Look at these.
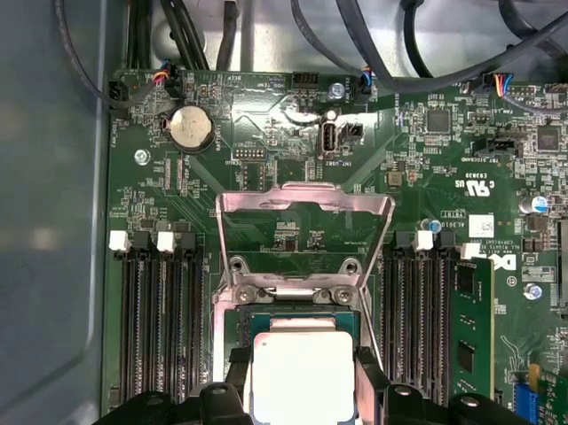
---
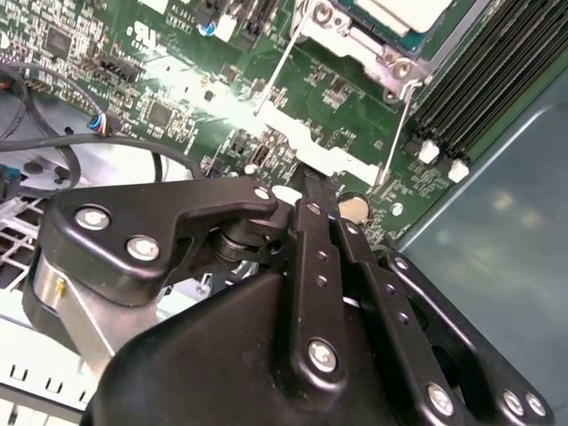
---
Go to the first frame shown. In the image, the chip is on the right.
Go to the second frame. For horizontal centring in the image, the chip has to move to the right.
